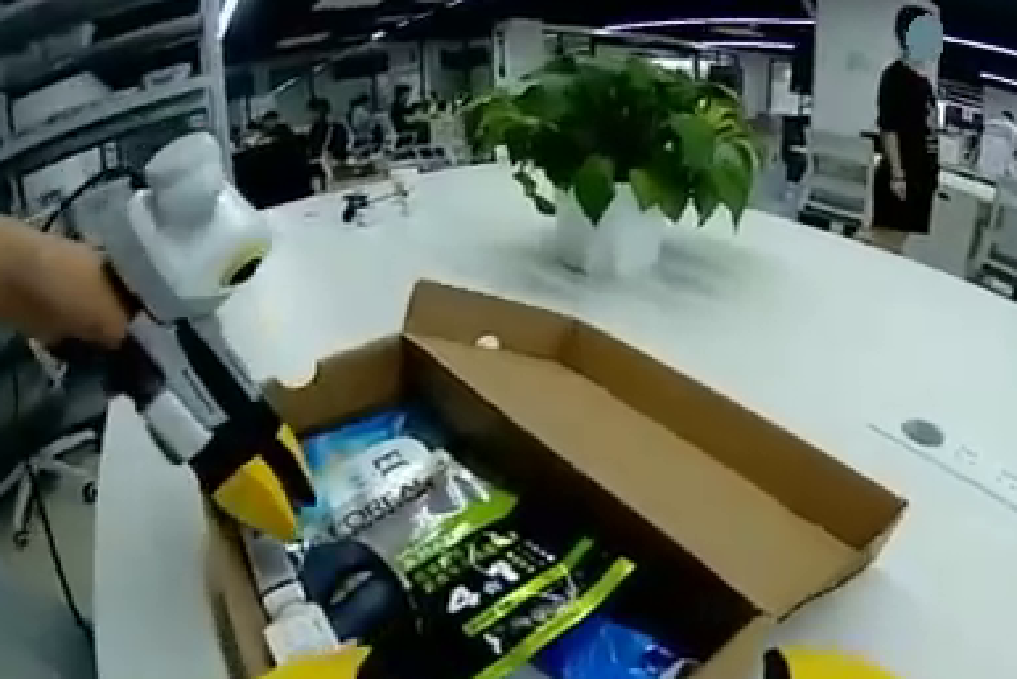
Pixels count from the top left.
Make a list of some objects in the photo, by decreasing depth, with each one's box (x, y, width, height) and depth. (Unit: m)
office chair: [798, 132, 79, 103]; 2.789 m
green potted plant: [470, 58, 288, 217]; 0.582 m

